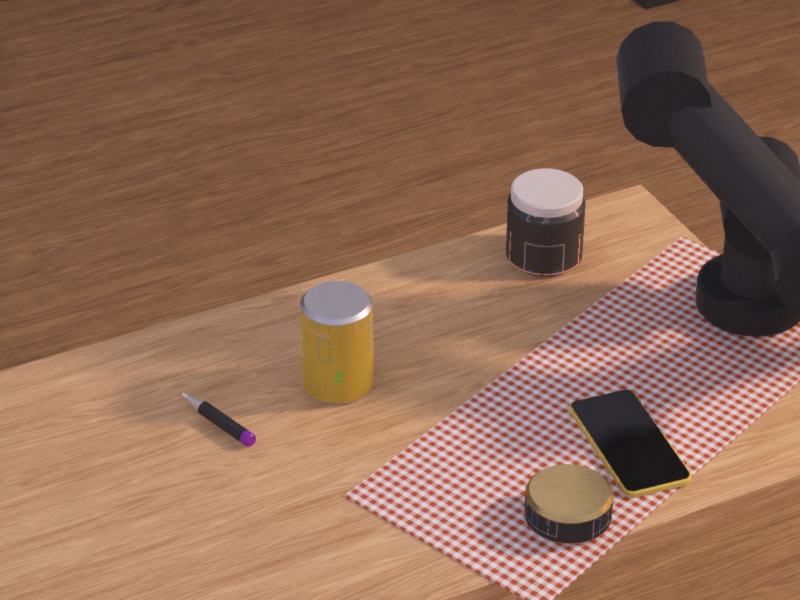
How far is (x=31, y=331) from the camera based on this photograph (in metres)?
3.963

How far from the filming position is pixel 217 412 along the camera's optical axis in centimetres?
233.7

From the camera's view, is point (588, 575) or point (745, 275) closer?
point (745, 275)

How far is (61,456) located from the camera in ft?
7.560

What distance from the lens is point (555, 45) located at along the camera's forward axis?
4746 millimetres

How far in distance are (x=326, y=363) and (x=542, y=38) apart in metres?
2.536

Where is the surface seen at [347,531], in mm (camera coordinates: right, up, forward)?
(-51, -224, 2215)

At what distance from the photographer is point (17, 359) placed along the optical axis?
12.796 ft

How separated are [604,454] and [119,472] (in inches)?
19.06

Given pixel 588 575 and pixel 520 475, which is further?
pixel 588 575

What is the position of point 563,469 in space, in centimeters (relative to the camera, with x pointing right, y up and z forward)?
(15.9, -16.5, 223.2)

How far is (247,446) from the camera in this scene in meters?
2.312

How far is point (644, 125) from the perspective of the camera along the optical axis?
7.585ft

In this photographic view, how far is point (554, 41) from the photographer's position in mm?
4759

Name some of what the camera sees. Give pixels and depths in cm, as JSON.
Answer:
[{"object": "can", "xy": [568, 504], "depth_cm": 219.1}]

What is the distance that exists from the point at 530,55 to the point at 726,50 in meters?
0.406

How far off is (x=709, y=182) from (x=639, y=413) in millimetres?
246

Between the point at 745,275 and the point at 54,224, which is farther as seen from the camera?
the point at 54,224
